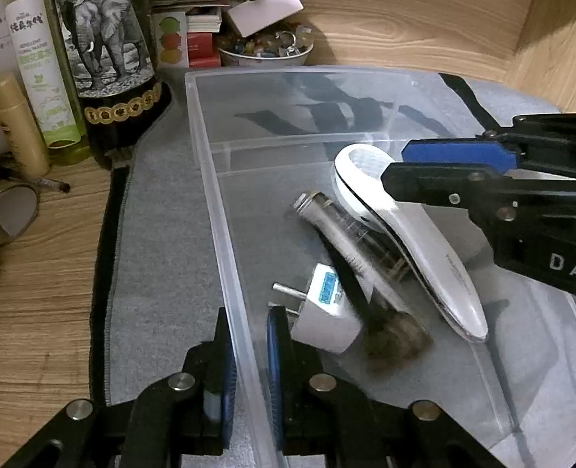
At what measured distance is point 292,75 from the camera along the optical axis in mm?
199

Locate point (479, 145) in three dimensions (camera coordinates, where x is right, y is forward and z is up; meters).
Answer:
(0.088, 0.131, 0.040)

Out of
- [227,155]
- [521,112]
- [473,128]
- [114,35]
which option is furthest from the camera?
[521,112]

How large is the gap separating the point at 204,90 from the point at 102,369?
0.572 feet

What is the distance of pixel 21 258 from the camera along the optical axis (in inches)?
7.37

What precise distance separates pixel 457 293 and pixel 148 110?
0.242 metres

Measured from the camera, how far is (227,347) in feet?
0.301

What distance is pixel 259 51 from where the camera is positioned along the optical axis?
294mm

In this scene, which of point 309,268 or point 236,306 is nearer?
point 236,306

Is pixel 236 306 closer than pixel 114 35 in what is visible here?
Yes

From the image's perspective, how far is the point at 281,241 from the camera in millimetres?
208

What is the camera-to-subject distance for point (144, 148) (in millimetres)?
230

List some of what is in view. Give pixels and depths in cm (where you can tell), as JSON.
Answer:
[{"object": "glass tube", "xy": [342, 230]}, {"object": "black-handled brush", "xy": [392, 333], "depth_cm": 16.4}, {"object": "white plug adapter", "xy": [323, 311], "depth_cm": 14.3}, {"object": "green spray bottle", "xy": [37, 44], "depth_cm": 16.0}, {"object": "dark wine bottle", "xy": [104, 18], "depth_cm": 14.7}, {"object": "clear plastic bin", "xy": [212, 165]}]

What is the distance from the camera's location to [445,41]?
1.363 ft

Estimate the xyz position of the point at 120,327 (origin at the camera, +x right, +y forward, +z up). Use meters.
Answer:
(-0.092, 0.163, -0.052)

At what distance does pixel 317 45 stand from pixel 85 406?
44.8 centimetres

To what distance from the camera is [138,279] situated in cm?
18.1

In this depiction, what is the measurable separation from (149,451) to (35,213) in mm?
245
